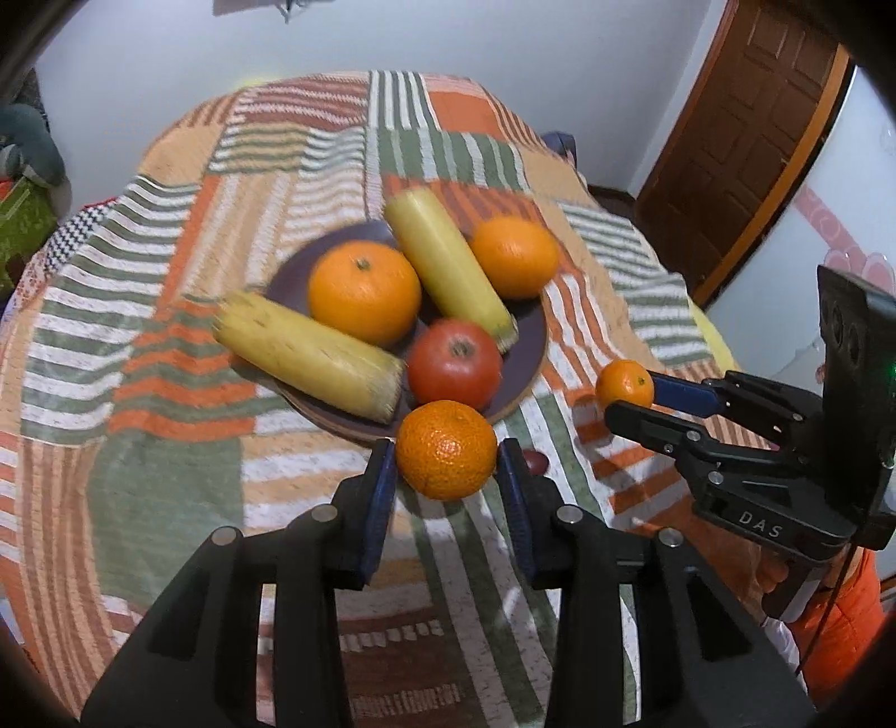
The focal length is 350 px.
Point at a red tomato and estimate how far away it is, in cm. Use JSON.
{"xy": [455, 362], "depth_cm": 16.2}
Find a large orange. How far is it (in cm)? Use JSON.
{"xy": [362, 287], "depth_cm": 17.5}
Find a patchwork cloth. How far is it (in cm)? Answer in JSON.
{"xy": [259, 163], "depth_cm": 30.5}
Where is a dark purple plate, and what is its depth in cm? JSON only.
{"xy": [287, 289], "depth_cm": 21.2}
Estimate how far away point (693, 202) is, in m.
1.462
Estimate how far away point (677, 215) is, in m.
1.592
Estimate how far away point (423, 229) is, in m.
0.192
